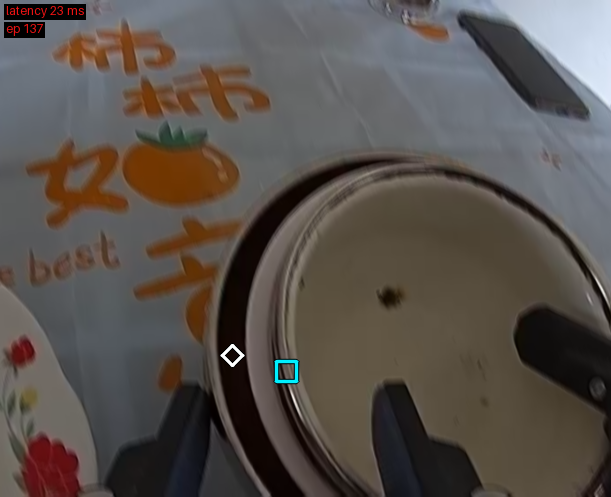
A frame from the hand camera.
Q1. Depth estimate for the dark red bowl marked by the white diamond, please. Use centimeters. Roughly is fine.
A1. The camera is 12 cm from the dark red bowl marked by the white diamond.

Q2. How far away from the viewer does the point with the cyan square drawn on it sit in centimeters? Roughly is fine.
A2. 11 cm from the camera.

